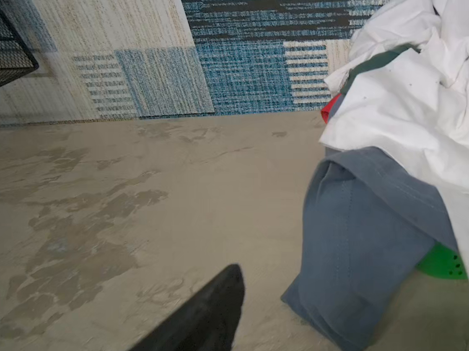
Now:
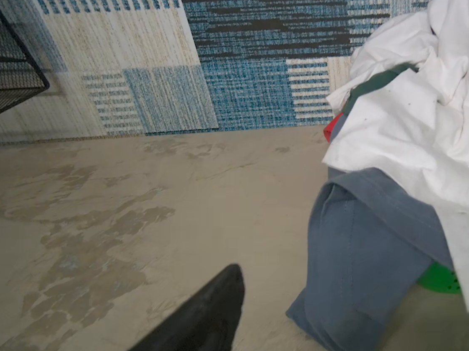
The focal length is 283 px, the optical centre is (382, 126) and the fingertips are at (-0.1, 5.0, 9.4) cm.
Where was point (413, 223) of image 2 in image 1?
[415, 203]
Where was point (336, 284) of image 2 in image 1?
[332, 266]
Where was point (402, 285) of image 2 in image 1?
[402, 268]
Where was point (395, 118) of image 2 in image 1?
[395, 96]
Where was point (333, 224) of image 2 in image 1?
[329, 204]
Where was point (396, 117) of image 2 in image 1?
[397, 96]
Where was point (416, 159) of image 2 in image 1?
[417, 139]
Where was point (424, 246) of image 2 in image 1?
[426, 227]
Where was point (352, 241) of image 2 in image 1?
[349, 222]
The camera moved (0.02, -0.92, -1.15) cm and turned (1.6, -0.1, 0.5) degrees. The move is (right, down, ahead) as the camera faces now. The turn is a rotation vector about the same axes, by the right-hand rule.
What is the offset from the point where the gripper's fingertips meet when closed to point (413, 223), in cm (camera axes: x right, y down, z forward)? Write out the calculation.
Match in image 1: (415, 203)
Lens distortion: small, but non-square pixels can throw off triangulation
Estimated depth ≈ 15.7 cm
Right of the camera ≈ 1.7 cm
Down from the camera ≈ 5.0 cm
Offset = (right, down, depth) - fingertips = (1.7, 5.0, 15.7) - (-0.1, 5.0, 9.4) = (1.8, 0.0, 6.3) cm
Between the fingers? no
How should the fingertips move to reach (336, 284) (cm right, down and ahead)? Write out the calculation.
Match in image 1: (332, 266)
Lens distortion: small
Without the rotation = (332, 266) rotated by (-1.6, 0.1, -0.5) degrees = (333, 276)
Parallax in y = 276 - 284 = -8 px, too small to triangulate
Estimated depth ≈ 16.1 cm
Right of the camera ≈ -2.6 cm
Down from the camera ≈ 8.4 cm
Offset = (right, down, depth) - fingertips = (-2.6, 8.4, 16.1) - (-0.1, 5.0, 9.4) = (-2.5, 3.4, 6.7) cm
Between the fingers? no
